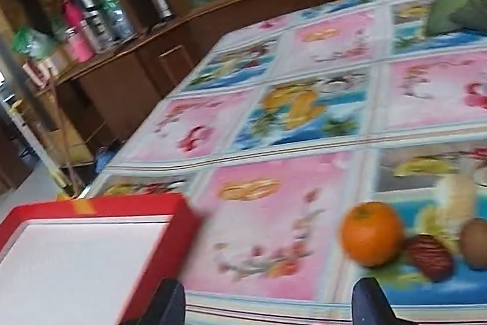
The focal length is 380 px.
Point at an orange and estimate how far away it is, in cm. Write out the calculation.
Location: (372, 231)
Endpoints: (371, 201), (371, 266)
Size in pixels = 266 - 201 = 65 px
Physical size ≈ 3.4 cm
Depth = focal length · physical size / size in pixels = 380 · 3.4 / 65 = 19.9 cm
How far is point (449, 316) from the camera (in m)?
0.160
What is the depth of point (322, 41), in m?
0.482
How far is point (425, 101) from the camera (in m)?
0.296
